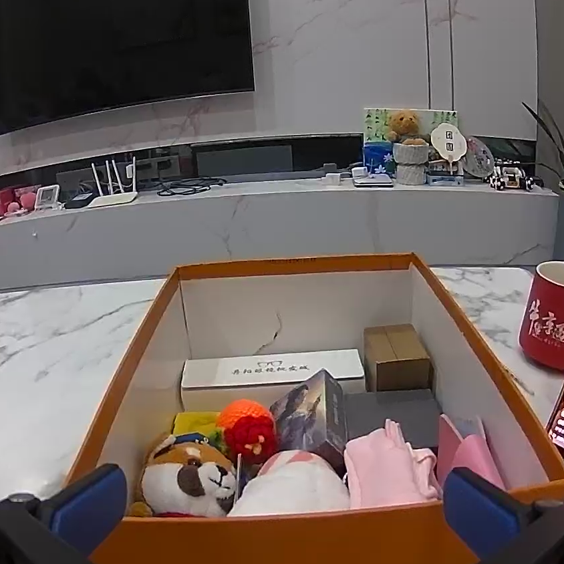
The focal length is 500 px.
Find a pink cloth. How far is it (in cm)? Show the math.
Pixel: (389, 472)
Edges: (347, 468), (434, 457)
Size in pixels = √((434 − 347)² + (468 − 457)²) = 88 px
Real size ≈ 4.5 cm
Depth = focal length × real size / size in pixels = 500 × 4.5 / 88 = 25.6 cm
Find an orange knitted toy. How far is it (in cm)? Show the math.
Pixel: (248, 426)
Edges: (224, 441), (274, 421)
Size in pixels = √((274 − 224)² + (441 − 421)²) = 54 px
Real size ≈ 3.5 cm
Depth = focal length × real size / size in pixels = 500 × 3.5 / 54 = 32.4 cm
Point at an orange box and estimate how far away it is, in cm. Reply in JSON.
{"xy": [256, 306], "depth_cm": 43.6}
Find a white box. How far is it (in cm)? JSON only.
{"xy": [212, 384], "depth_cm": 39.2}
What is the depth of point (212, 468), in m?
0.280
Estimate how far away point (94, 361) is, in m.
0.514
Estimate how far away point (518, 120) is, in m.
1.752
